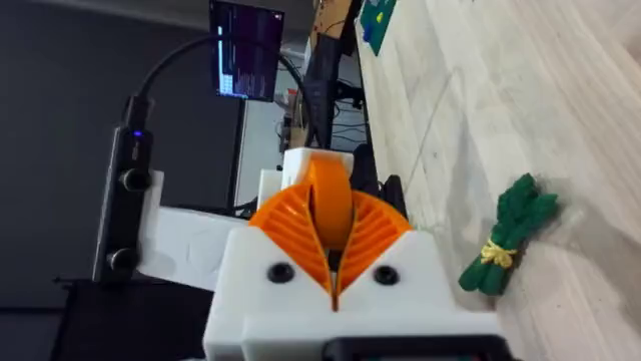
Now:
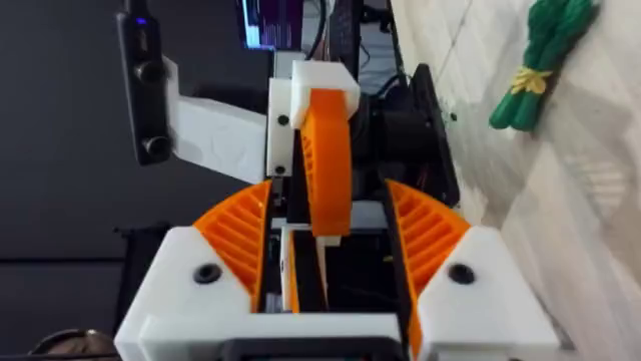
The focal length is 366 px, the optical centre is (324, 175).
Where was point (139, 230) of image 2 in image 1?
[82, 280]
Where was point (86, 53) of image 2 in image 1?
[48, 85]
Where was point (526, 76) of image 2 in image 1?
[494, 251]
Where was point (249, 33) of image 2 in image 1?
[223, 81]
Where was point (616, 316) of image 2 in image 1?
out of view
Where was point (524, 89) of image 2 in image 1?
[492, 261]
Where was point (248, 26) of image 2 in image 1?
[222, 75]
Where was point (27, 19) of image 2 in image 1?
out of view
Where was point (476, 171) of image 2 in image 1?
hidden
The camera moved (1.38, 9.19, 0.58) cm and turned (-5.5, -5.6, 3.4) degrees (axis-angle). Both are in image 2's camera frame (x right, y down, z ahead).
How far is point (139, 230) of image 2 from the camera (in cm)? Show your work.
In image 1: (82, 280)
Lens distortion: small
Corrected for the turn = (82, 280) rotated by (5.5, 5.6, -3.4) degrees = (140, 250)
Parallax in y = 250 - 230 = 20 px
Pixels from centre = 250 - 175 = 75 px
Depth = (focal length · move down - pixels from centre · move ahead) / parallax = (366 · 9.19 - 75 · 0.58) / 20 = (3363.54 - 43.5) / 20 = 3320.04 / 20 = 166.0 cm
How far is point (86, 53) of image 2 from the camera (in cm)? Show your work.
In image 1: (48, 85)
Lens distortion: small
Corrected for the turn = (48, 85) rotated by (5.5, 5.6, -3.4) degrees = (89, 69)
Parallax in y = 69 - 53 = 16 px
Pixels from centre = 69 - 175 = -106 px
Depth = (focal length · move down - pixels from centre · move ahead) / parallax = (366 · 9.19 - (-106) · 0.58) / 16 = (3363.54 - (-61.48)) / 16 = 3425.02 / 16 = 214.1 cm
